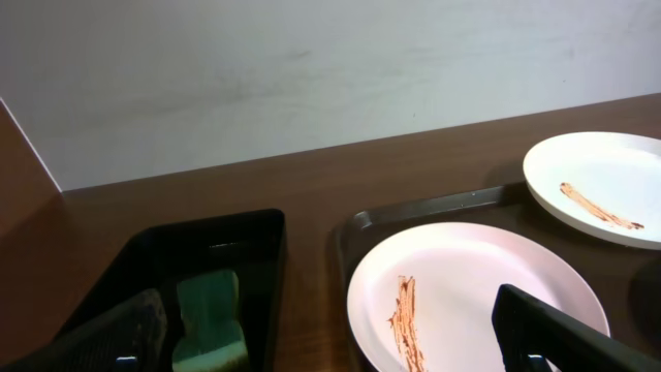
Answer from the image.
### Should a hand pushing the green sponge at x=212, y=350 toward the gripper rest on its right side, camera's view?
no

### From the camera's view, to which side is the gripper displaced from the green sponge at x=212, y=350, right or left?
right

